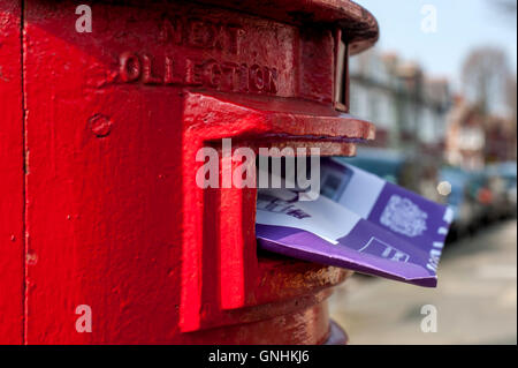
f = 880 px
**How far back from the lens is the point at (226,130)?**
Its depth is about 60.9cm.

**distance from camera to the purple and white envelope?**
It's 71.7cm away.

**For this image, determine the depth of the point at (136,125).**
Somewhere near 60.9cm.

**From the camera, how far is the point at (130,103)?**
Its depth is about 60.8cm.

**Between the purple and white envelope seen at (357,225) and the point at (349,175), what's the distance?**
The distance is about 11.8cm.

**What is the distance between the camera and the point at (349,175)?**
Maybe 82.7cm.

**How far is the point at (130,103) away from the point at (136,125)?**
I'd say 1.5cm.

